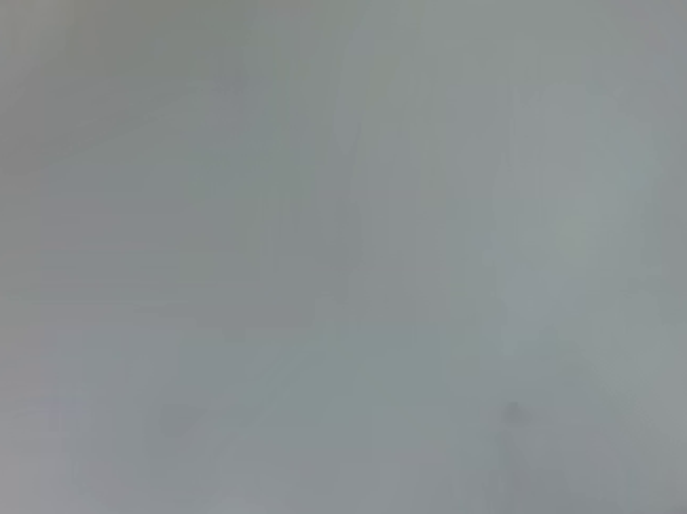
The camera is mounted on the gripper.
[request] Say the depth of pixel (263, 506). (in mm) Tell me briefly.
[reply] About 196 mm from the camera.
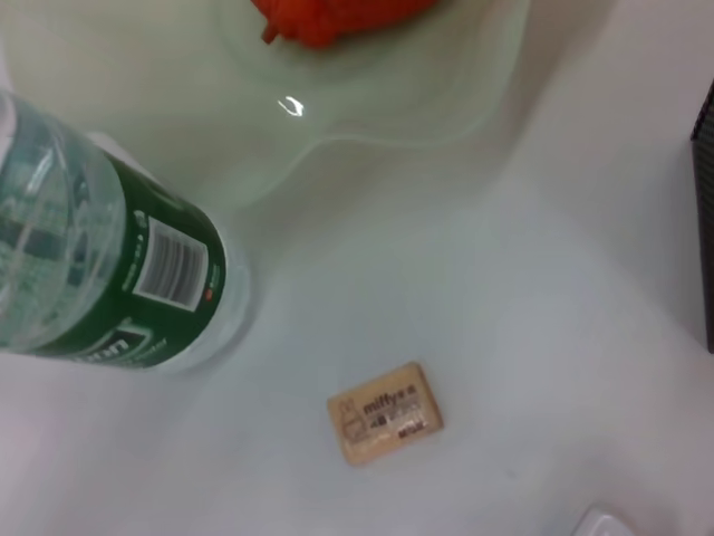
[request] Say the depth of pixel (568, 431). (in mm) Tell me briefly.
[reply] About 204 mm from the camera.
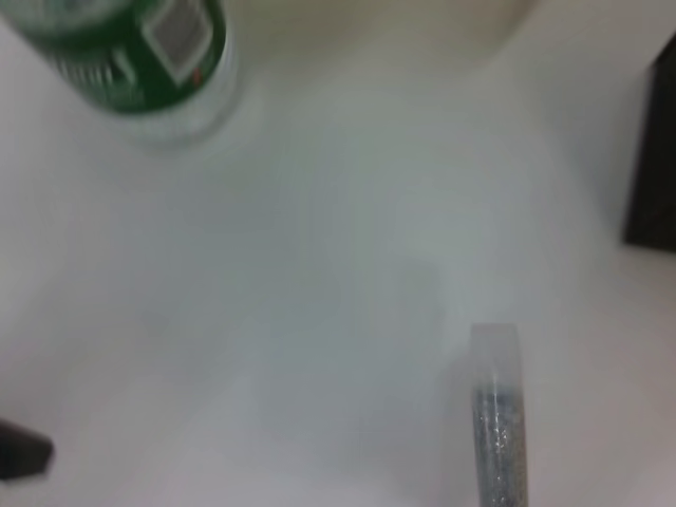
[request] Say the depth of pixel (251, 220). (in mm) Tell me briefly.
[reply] About 260 mm from the camera.
